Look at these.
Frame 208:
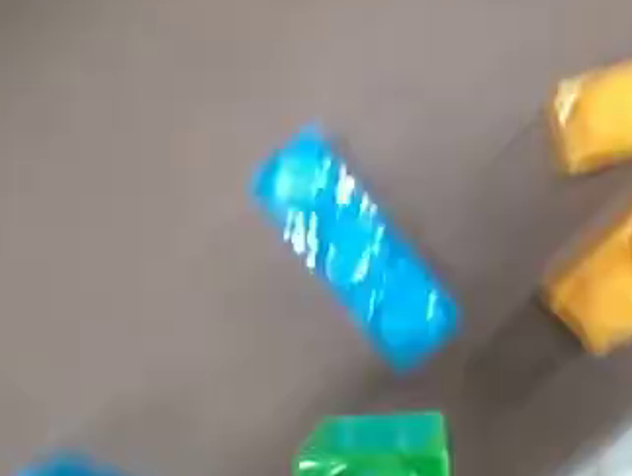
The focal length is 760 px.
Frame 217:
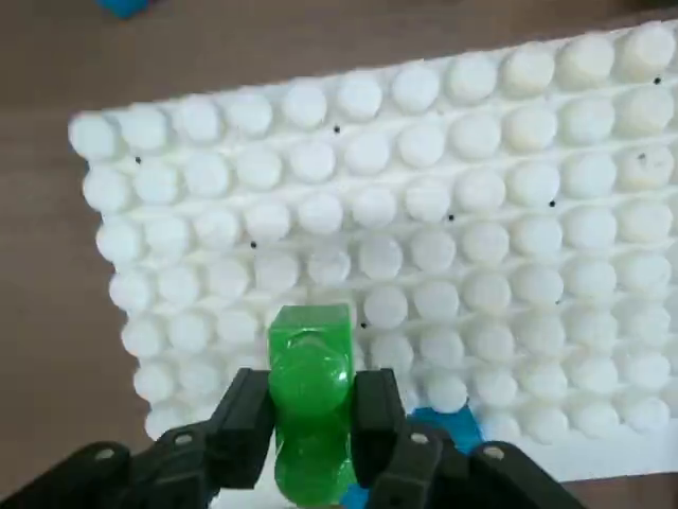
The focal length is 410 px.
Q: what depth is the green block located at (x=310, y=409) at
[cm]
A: The depth is 12.2cm.
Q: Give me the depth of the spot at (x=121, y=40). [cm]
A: About 26.2cm.
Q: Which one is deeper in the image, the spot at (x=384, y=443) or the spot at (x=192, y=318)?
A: It would be the spot at (x=192, y=318).
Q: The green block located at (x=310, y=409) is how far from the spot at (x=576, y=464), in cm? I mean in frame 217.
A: They're about 26.8cm apart.
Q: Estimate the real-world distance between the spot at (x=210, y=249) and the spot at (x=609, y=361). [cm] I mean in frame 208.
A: Looks like 18.3cm.
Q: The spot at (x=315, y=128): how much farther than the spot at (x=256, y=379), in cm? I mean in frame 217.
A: by 10.4cm
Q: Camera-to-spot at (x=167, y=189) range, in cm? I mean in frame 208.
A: About 34.6cm.
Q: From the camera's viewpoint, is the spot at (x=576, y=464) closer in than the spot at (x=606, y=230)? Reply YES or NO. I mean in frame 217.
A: NO.
